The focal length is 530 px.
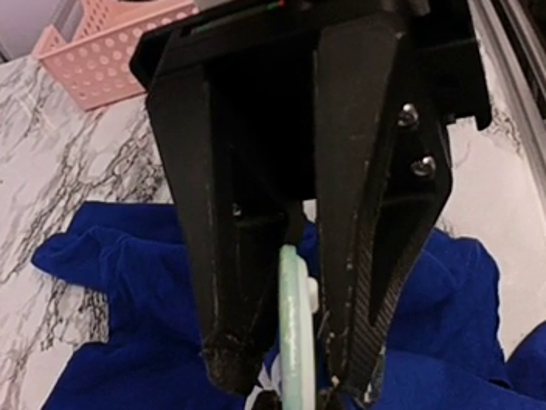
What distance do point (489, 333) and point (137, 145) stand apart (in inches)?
13.48

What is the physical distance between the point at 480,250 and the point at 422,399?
0.090 m

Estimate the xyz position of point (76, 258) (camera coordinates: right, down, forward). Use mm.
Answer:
(-142, 41, 367)

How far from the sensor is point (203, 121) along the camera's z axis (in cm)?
12.3

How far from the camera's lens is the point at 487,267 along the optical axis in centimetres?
22.9

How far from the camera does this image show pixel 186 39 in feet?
0.457

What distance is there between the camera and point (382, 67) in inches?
4.22

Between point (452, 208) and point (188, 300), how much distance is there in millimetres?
171

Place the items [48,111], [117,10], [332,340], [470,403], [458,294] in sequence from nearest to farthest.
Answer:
[332,340] < [470,403] < [458,294] < [48,111] < [117,10]

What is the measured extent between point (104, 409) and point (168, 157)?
0.783ft

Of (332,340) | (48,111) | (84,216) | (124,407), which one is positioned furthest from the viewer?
(48,111)

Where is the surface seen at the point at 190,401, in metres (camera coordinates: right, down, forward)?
(-0.048, 0.115, 0.293)

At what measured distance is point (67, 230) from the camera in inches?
16.19

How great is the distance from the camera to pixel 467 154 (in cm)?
34.1

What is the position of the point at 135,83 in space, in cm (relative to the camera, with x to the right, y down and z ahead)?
(-13.4, -11.6, 49.4)

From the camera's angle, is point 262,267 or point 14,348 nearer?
point 262,267

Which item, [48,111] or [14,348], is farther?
[48,111]

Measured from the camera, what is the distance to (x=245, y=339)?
118 millimetres

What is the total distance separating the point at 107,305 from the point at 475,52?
294 mm

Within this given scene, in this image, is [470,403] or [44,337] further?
[44,337]

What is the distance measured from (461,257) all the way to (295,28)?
14.8cm

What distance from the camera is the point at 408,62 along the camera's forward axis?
11.2cm

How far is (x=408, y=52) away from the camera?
11.1cm
